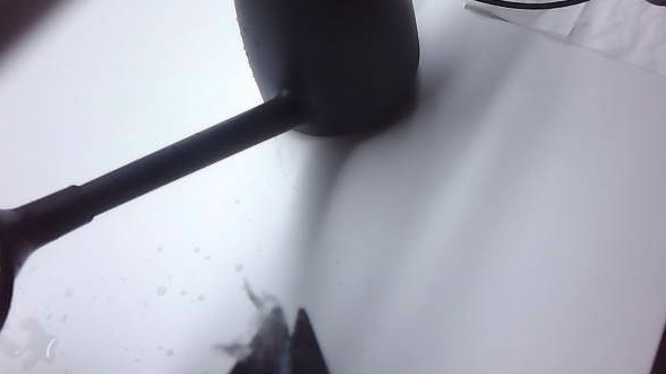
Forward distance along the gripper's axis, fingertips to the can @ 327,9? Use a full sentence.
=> The remaining forward travel before the fingers are even with the can @ 327,9 is 249 mm.
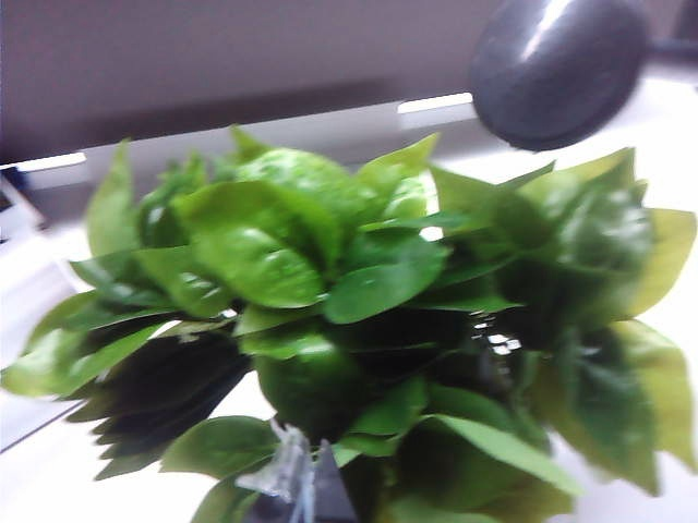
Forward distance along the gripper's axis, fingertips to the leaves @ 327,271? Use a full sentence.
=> The remaining forward travel before the fingers are even with the leaves @ 327,271 is 117 mm.
